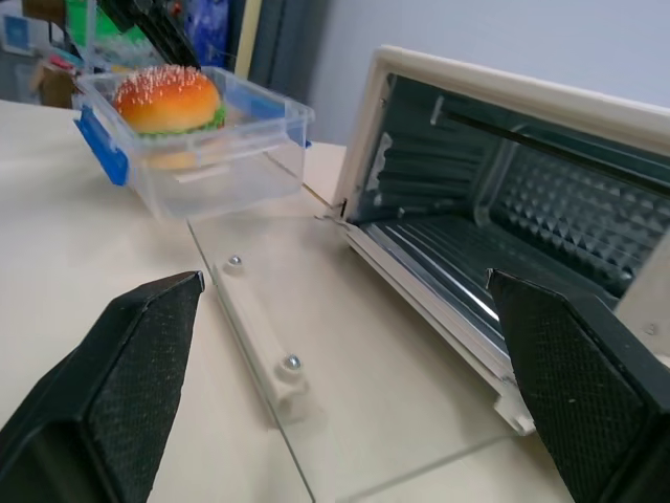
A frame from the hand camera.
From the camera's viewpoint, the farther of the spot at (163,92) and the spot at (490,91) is the spot at (163,92).
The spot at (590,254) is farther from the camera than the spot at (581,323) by 328 millimeters.
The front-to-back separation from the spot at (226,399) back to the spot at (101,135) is 124 millimeters.
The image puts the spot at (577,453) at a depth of 68 millimeters.
